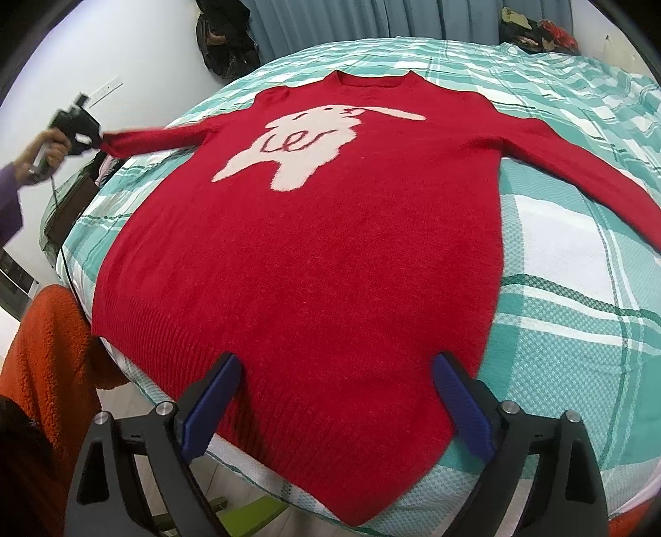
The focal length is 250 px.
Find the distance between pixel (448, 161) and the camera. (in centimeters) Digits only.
15.9
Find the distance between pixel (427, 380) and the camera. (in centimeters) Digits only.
9.1
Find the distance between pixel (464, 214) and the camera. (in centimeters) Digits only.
12.7
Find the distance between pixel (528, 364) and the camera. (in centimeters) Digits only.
8.3
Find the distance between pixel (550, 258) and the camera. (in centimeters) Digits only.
10.5
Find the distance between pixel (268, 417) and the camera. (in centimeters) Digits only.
9.9
